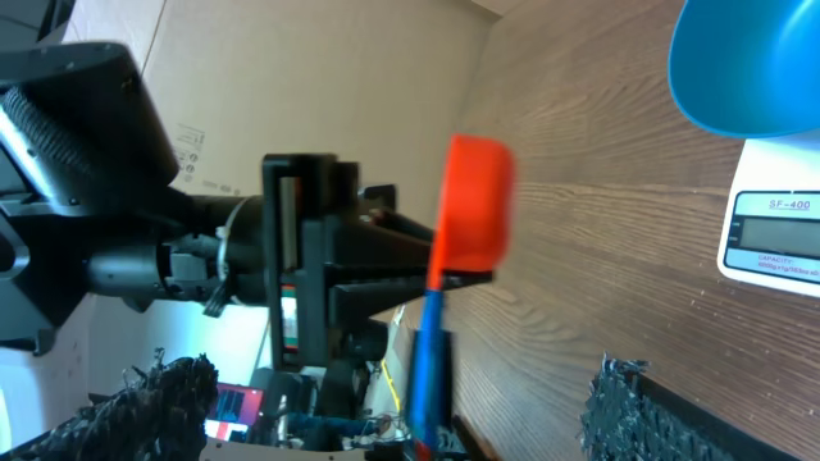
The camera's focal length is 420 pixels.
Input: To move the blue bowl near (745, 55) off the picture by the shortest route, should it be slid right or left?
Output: right
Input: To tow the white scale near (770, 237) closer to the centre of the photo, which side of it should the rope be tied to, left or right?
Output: left
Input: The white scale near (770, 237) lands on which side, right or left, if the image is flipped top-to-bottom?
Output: right
